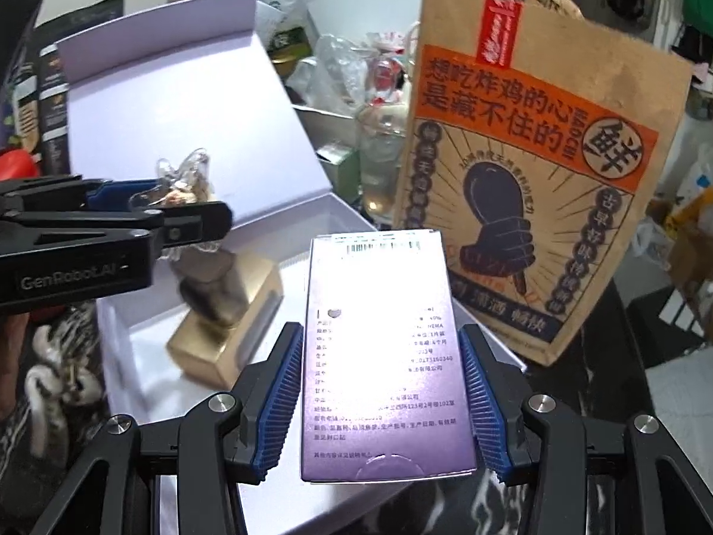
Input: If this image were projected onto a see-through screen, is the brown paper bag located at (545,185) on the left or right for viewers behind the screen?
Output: left
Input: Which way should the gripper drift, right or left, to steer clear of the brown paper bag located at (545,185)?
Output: left
